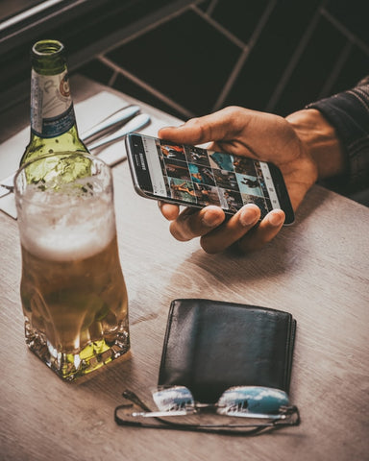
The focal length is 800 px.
1. Does the beer glass at pixel x=70, y=263 have a width larger than 6 in? Return JSON.
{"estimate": false}
2. Does the leather wallet at pixel x=226, y=347 have a width larger than 7 in? Return JSON.
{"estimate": false}
3. Looking at this photo, what's the depth of the beer bottle at pixel x=51, y=104 (inches)? Return JSON.
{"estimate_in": 23.3}
4. Length of the beer glass at pixel x=70, y=263 (longest side) (inches)? Return JSON.
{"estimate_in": 5.8}
5. How far does the eyeglasses at pixel x=209, y=413 extend at its longest (inches)? Return JSON.
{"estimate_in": 4.9}
6. Which is further off, the eyeglasses at pixel x=209, y=413 or the knife at pixel x=110, y=123? Return JSON.
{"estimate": "knife"}
7. The black smartphone at pixel x=205, y=177 — depth (inches)? Return JSON.
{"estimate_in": 26.8}
